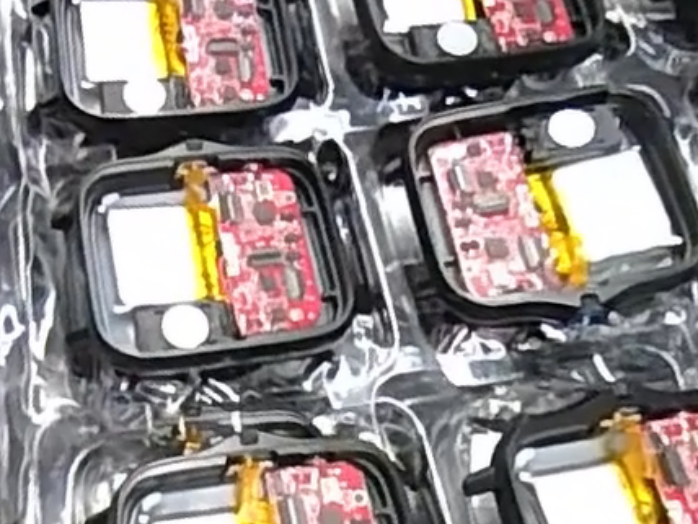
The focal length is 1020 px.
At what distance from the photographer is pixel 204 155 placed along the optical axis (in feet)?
0.568

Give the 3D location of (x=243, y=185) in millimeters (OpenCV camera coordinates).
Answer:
(-18, -13, 174)

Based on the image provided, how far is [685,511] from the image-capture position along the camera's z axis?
0.502 feet

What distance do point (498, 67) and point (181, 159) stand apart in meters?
0.059

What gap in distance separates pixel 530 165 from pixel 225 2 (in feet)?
0.211

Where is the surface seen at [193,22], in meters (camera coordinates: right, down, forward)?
(-0.029, -0.045, 0.189)

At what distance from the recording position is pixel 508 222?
0.172 m

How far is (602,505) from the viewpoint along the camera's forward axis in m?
0.153

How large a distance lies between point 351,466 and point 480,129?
63 mm

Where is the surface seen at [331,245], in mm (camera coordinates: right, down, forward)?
(-3, -3, 176)

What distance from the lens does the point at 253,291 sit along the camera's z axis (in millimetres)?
167

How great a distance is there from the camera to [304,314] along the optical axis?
0.549 ft

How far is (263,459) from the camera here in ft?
0.497

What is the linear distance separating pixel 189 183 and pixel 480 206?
0.161 ft

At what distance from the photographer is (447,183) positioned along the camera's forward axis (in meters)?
0.176

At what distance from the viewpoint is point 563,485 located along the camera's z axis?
5.99 inches
